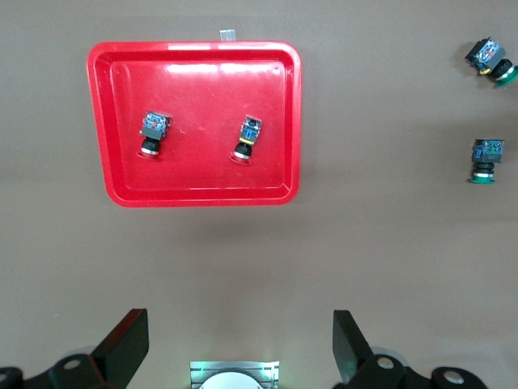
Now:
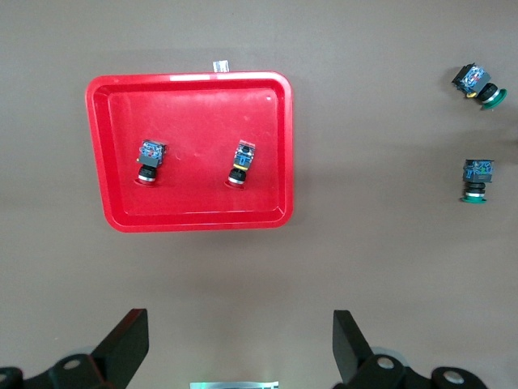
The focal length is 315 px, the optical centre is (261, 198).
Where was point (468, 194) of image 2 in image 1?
[476, 175]
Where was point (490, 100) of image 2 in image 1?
[504, 76]
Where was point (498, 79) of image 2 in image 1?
[513, 55]
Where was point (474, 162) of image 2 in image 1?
[484, 142]
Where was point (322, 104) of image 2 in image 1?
[331, 78]
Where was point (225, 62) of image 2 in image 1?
[232, 31]
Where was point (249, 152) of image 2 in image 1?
[256, 126]
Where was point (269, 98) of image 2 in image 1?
[277, 70]
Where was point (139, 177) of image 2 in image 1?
[142, 149]
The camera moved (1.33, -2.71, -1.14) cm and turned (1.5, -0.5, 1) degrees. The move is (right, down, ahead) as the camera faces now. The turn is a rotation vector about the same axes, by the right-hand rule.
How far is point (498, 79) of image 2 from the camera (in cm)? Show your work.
Match in image 1: (513, 55)
Lens distortion: small
Without the rotation = (513, 55) rotated by (-1.5, 0.5, -1) degrees = (512, 60)
Disparity in y = 60 - 79 = -19 px
Pixels from centre = 60 - 198 = -138 px
Depth = (focal length × move down - pixels from centre × move ahead) / disparity = (315 × (-2.71) - (-138) × (-1.14)) / (-19) = (-853.65 - 157.32) / (-19) = -1010.97 / (-19) = 53.2 cm
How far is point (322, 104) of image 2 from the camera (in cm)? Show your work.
Match in image 1: (331, 78)
Lens distortion: small
Without the rotation = (331, 78) rotated by (-1.5, 0.5, -1) degrees = (331, 86)
Disparity in y = 86 - 104 = -18 px
Pixels from centre = 86 - 198 = -112 px
Depth = (focal length × move down - pixels from centre × move ahead) / disparity = (315 × (-2.71) - (-112) × (-1.14)) / (-18) = (-853.65 - 127.68) / (-18) = -981.33 / (-18) = 54.5 cm
